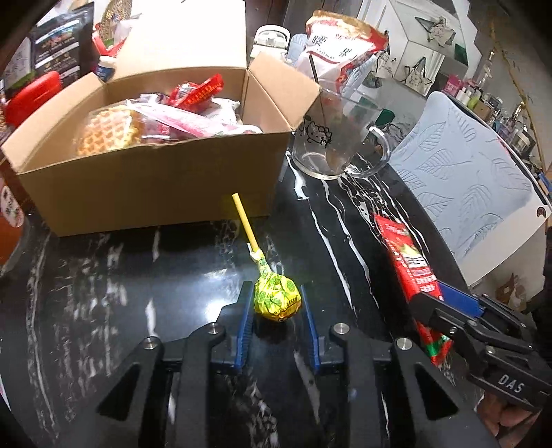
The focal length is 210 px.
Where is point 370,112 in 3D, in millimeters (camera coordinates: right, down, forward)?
(94, -119, 170)

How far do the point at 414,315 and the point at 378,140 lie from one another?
168mm

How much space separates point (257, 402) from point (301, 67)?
0.455 meters

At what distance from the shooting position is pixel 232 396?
0.105 meters

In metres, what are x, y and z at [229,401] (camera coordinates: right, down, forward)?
(-0.029, 0.109, 0.102)

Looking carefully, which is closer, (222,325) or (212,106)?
(222,325)

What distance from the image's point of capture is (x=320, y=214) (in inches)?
8.49

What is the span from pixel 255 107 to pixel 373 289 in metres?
0.238

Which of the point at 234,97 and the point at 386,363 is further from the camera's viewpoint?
the point at 234,97

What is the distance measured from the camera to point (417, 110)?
146.3 cm

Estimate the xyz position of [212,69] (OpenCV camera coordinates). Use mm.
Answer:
(-95, -250, 242)

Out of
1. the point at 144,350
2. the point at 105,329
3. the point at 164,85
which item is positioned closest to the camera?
the point at 144,350

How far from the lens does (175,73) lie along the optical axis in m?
0.227

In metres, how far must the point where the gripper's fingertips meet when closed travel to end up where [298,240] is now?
0.069

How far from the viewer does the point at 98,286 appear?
0.402 feet

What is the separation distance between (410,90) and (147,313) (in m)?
2.524

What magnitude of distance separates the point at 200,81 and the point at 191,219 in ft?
0.797

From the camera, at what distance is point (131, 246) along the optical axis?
5.96 inches

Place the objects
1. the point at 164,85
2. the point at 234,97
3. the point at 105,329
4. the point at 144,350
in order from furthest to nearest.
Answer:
the point at 234,97, the point at 164,85, the point at 105,329, the point at 144,350

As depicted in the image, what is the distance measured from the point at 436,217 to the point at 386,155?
0.445 m

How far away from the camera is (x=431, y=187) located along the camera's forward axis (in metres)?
0.481

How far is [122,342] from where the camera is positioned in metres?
0.106

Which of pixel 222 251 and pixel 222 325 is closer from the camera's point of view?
pixel 222 325

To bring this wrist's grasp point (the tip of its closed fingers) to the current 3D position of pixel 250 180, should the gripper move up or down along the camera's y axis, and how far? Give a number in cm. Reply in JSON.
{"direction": "up", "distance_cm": 7.4}

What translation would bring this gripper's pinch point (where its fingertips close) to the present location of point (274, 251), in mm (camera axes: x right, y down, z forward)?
(0, -19, 48)

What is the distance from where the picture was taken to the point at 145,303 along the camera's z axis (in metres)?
0.129

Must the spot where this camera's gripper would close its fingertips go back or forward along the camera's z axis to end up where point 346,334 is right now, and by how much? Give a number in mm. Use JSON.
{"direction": "back", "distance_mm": 57}
